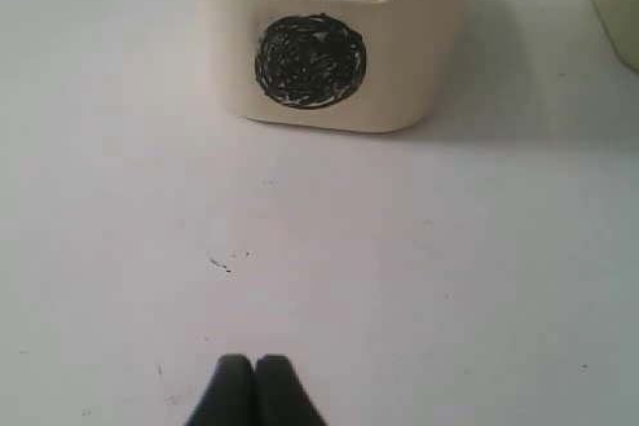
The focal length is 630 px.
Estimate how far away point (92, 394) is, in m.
0.27
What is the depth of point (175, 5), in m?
0.58
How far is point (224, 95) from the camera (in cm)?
42.7
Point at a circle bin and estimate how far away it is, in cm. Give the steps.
Location: (348, 58)
Edges: (208, 40), (453, 40)
Size in pixels = 453 - 208 = 245 px
Physical size: about 14.7 cm
Depth = focal length * physical size / size in pixels = 630 * 14.7 / 245 = 37.8 cm
